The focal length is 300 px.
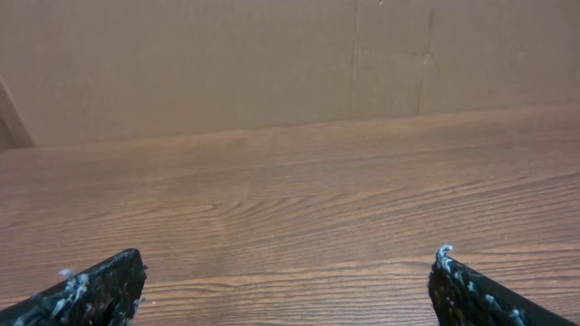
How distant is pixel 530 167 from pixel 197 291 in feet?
1.57

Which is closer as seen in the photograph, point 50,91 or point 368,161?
point 368,161

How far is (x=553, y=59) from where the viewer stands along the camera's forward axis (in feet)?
1.95

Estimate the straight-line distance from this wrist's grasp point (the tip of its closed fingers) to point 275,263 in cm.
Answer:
22.5

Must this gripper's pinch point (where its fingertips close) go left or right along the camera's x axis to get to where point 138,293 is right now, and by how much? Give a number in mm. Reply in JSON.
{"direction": "left", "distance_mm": 47}

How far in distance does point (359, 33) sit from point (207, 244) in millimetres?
455

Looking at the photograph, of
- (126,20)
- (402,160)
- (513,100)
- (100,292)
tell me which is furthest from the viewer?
(513,100)

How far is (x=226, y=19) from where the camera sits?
0.52m

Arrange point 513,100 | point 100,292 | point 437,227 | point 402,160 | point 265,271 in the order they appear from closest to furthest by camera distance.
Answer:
1. point 100,292
2. point 265,271
3. point 437,227
4. point 402,160
5. point 513,100

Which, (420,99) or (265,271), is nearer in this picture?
(265,271)

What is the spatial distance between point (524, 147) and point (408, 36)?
0.28 m

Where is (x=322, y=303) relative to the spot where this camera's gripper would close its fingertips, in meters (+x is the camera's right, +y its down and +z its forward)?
(0.029, 0.093, 0.170)

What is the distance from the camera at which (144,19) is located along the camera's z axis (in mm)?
515

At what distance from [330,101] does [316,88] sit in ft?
0.14

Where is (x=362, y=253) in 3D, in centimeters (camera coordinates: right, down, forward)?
(7.6, 9.5, 31.2)

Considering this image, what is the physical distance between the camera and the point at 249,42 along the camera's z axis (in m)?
0.54

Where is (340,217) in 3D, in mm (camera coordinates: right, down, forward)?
(61, 67, 363)

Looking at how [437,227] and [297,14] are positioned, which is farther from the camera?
[297,14]

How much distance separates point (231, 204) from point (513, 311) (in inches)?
14.31

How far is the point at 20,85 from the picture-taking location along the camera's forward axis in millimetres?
558

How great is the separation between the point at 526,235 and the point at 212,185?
1.309 feet

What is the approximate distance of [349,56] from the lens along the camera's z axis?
1.860ft

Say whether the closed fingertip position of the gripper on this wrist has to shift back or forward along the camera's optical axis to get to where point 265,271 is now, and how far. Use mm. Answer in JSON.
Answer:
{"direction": "forward", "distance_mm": 205}

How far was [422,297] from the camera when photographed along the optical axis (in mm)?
263

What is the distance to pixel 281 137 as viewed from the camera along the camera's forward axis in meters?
0.58

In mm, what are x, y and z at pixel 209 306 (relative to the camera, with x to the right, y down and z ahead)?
(-75, 132, 270)

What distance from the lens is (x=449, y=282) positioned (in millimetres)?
85
